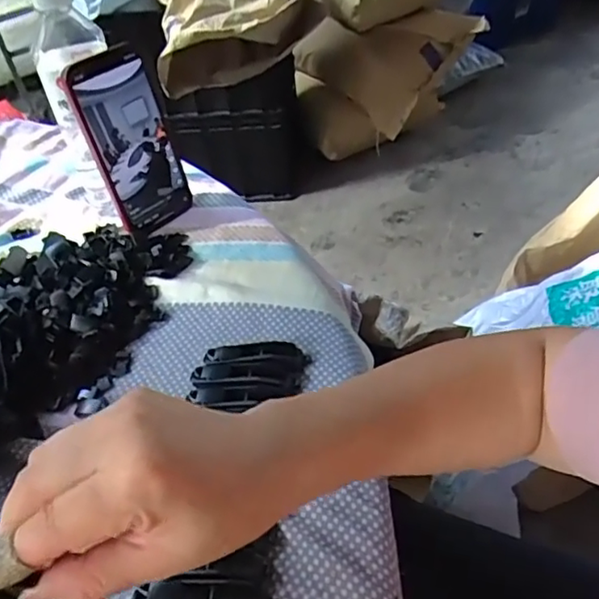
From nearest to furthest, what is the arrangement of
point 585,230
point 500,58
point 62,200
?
1. point 62,200
2. point 585,230
3. point 500,58

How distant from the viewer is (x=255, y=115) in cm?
188.3

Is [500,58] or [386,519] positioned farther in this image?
[500,58]

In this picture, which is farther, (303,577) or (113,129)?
(113,129)

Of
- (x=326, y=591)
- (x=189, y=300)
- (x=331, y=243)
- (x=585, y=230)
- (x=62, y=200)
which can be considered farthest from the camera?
(x=331, y=243)

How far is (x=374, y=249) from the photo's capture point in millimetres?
1772

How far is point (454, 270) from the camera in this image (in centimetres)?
171.6

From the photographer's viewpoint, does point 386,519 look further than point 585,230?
No

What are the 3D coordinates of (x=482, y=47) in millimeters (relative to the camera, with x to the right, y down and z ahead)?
(758, -1046, 2502)

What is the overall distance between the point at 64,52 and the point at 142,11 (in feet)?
4.293

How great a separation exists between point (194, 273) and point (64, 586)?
32.6cm

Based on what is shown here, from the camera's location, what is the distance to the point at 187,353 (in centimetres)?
46.3

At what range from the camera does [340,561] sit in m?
0.335

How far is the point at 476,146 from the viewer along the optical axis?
224.0cm

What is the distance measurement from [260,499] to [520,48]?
2.819m

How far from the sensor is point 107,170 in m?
0.541

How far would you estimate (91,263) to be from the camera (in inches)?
20.34

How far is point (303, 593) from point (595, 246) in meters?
0.973

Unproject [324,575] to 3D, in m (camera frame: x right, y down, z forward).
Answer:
(0.014, 0.152, 0.332)

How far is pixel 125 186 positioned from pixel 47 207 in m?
0.131

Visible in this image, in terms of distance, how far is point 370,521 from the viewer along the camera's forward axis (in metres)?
0.352

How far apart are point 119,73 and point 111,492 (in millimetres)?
411

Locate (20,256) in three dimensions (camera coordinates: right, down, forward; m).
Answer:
(-0.261, -0.040, 0.566)
